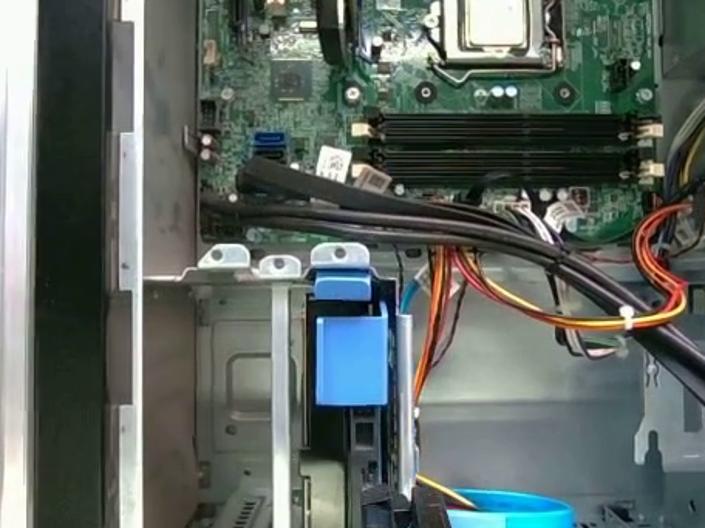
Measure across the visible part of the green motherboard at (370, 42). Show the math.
Actual size ≈ 24.6 cm
Endpoints: (198, 42), (654, 42)
Apparent size = 654 - 198 = 456 px
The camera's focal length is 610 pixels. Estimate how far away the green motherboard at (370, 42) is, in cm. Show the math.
Distance from the camera = focal length * actual size / apparent size = 610 * 24.6 / 456 = 32.9 cm
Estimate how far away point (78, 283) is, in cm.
16.3
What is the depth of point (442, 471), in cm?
33.4
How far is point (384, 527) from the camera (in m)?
0.14
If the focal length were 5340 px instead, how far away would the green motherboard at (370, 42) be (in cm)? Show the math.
Distance from the camera = focal length * actual size / apparent size = 5340 * 24.6 / 456 = 288.1 cm
